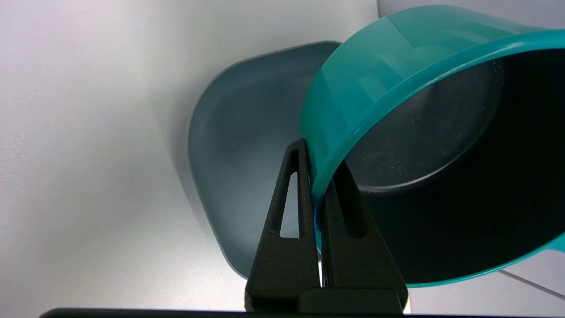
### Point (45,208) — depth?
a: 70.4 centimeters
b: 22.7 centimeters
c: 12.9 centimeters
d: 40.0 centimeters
c

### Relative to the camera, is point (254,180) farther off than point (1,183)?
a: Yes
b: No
a

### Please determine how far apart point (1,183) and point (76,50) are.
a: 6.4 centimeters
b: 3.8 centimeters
a

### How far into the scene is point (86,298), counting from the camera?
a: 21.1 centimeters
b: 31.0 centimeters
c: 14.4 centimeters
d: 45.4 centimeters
c

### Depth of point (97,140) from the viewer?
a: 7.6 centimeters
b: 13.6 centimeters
b

